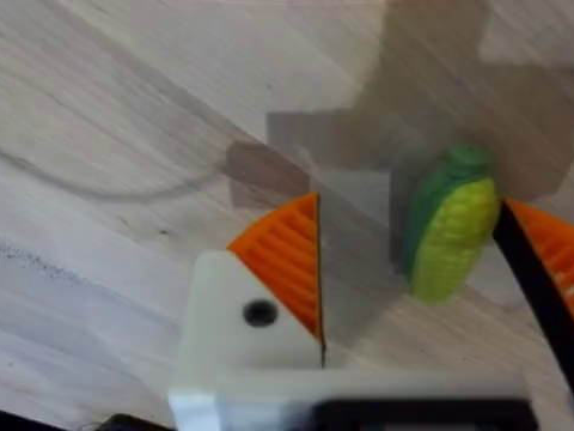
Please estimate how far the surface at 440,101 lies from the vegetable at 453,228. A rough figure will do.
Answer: about 2 inches
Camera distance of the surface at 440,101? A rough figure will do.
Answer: about 7 inches
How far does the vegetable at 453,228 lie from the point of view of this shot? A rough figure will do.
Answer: about 7 inches
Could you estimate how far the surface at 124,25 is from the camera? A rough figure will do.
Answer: about 7 inches
